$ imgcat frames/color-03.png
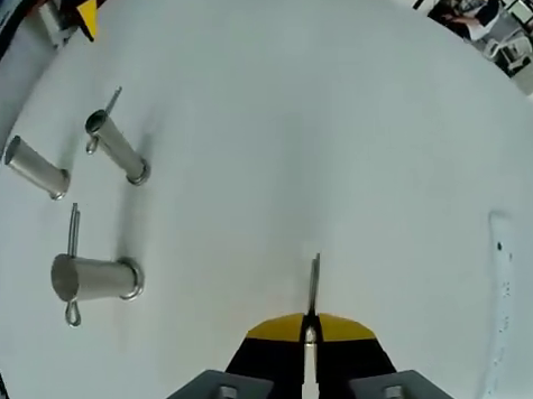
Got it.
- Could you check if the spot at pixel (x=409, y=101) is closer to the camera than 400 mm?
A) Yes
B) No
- A) Yes
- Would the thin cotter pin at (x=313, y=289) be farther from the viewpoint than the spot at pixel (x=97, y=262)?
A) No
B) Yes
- B) Yes
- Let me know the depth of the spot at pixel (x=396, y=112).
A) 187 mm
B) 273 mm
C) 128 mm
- A) 187 mm
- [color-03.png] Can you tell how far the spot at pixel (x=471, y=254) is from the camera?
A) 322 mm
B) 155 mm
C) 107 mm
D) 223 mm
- B) 155 mm
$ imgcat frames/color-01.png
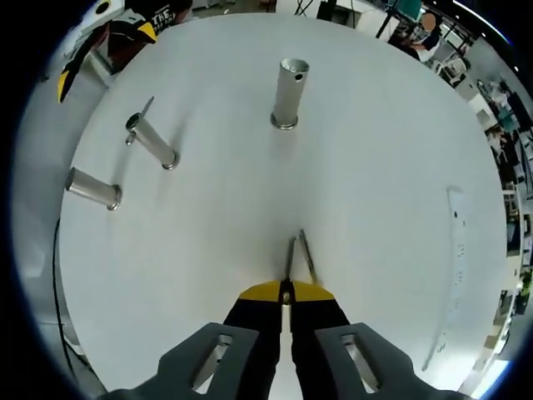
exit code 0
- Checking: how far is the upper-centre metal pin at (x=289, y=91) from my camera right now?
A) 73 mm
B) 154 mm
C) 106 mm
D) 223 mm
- C) 106 mm
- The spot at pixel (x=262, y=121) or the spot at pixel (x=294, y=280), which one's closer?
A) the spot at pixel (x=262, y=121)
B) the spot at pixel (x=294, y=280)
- B) the spot at pixel (x=294, y=280)
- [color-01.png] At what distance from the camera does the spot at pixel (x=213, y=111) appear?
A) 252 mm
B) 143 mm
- B) 143 mm
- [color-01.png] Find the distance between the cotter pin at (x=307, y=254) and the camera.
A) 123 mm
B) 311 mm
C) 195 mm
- A) 123 mm
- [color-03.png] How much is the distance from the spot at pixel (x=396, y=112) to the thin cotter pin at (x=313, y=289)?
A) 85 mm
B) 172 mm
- B) 172 mm
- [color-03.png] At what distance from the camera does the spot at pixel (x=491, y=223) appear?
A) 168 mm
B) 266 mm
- A) 168 mm
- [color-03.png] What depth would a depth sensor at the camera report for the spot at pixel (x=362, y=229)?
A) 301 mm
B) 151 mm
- B) 151 mm
